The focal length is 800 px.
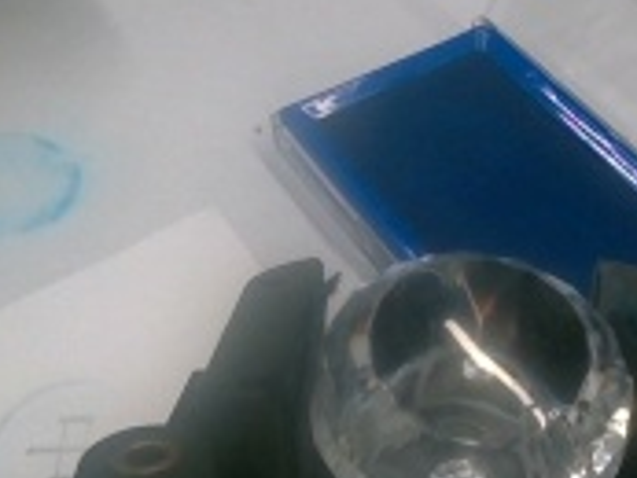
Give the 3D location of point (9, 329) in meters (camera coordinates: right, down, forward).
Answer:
(-0.086, 0.026, 0.232)

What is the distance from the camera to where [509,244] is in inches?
8.82

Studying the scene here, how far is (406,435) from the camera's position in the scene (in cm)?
8.2

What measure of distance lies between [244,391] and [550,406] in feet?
0.104

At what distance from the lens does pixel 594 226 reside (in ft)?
0.744

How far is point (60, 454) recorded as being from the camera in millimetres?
207

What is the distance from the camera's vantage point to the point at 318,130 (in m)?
0.254

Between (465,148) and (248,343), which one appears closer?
(248,343)

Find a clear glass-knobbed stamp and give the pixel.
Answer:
[469, 391]

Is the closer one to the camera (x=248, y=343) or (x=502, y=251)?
(x=248, y=343)

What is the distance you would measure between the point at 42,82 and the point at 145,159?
5.6 cm

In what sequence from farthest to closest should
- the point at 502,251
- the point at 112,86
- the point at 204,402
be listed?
the point at 112,86 → the point at 502,251 → the point at 204,402

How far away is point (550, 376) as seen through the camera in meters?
0.082

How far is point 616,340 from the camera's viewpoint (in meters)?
0.087

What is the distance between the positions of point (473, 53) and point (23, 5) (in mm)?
173

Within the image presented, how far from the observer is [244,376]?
79mm

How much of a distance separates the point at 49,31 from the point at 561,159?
7.66 inches

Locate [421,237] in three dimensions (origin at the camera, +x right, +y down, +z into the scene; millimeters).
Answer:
(30, 0, 227)
